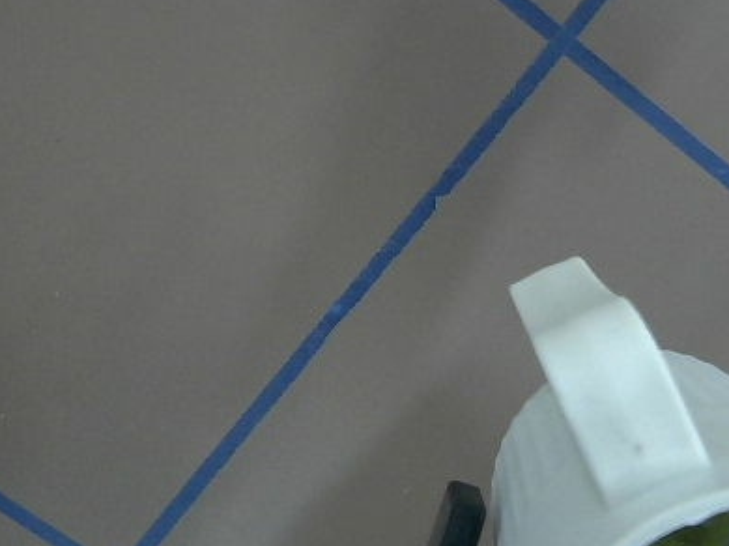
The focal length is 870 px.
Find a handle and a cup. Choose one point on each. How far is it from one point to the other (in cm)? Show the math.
Handle: at (602, 361), depth ≈ 15.7 cm
Cup: at (640, 444), depth ≈ 15.0 cm
Gap in the image plane ≈ 1.4 cm
Depth gap = 15.7 − 15.0 = 0.7 cm
Total distance = √(gap in the image plane² + depth gap²) = √(1.4² + 0.7²) = 1.6 cm
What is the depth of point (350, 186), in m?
0.453
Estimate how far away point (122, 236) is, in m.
0.457
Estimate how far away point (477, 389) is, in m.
0.479
